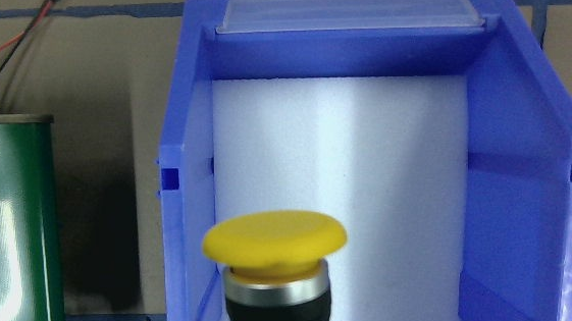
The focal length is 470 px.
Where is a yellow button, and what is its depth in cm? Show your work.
Position in the image: (273, 246)
Edge pixels: (204, 251), (345, 240)
Span in pixels = sqrt((345 - 204)**2 + (251 - 240)**2) = 141 px
Actual span ~ 4.0 cm
Distance from the camera = focal length * actual span / span in pixels = 470 * 4.0 / 141 = 13.3 cm
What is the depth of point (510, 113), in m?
0.267
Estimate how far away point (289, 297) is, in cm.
12.5
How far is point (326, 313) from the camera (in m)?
0.136
